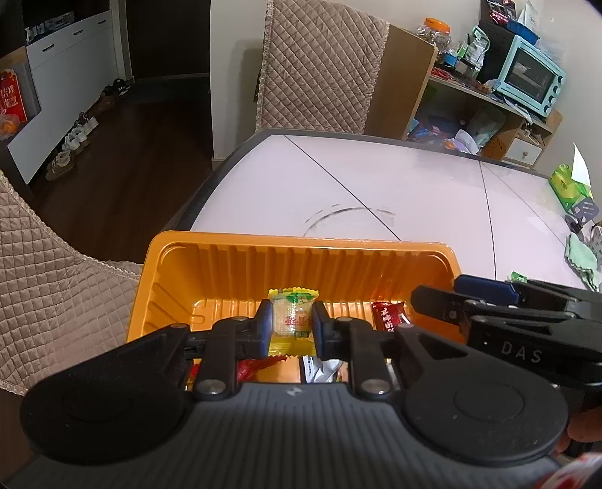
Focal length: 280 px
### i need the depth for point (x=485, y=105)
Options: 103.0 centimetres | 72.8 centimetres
103.0 centimetres

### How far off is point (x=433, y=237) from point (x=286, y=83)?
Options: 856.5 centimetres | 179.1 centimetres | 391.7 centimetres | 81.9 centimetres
81.9 centimetres

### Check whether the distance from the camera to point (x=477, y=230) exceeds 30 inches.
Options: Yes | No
No

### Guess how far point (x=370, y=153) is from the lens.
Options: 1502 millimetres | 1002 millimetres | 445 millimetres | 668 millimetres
445 millimetres

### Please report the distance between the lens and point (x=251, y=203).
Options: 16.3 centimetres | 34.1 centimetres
34.1 centimetres

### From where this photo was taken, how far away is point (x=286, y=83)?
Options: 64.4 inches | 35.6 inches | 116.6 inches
35.6 inches

